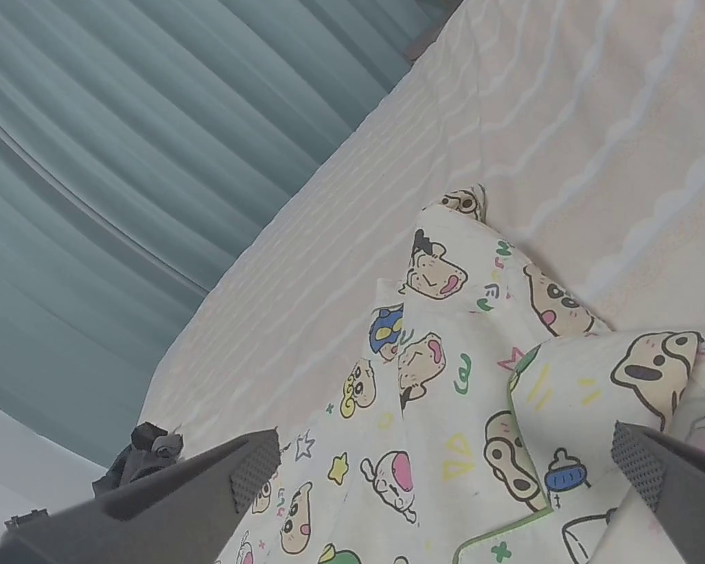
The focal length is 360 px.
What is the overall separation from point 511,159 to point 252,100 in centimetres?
127.4

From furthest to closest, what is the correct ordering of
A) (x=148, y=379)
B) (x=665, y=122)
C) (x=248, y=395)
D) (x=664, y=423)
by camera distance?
(x=148, y=379) > (x=248, y=395) > (x=665, y=122) > (x=664, y=423)

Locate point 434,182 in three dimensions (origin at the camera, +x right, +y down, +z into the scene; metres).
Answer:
(0.095, -0.118, 0.404)

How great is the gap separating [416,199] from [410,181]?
61 mm

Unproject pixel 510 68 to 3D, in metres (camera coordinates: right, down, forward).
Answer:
(0.182, -0.260, 0.357)

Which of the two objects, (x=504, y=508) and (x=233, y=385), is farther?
(x=233, y=385)

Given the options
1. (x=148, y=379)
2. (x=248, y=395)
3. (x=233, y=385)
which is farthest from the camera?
(x=148, y=379)

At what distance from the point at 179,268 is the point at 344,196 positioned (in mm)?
1172

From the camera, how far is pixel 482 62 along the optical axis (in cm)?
41.3

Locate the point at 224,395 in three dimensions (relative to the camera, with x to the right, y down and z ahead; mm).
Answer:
(-218, 188, 587)

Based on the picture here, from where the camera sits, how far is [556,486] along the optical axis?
4.69 inches

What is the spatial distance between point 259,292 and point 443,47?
632mm

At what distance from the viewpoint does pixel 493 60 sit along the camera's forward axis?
0.392m

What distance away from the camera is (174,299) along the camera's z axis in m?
1.629

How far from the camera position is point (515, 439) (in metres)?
0.145

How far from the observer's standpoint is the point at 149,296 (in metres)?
1.602

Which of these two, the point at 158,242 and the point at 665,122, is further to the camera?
the point at 158,242

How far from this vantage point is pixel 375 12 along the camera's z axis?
118.5 centimetres

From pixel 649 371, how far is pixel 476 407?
0.087 meters

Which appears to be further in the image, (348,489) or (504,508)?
(348,489)

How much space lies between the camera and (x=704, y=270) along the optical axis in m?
0.120

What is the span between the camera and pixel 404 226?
0.405 m

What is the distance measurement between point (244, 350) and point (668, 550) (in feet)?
2.073
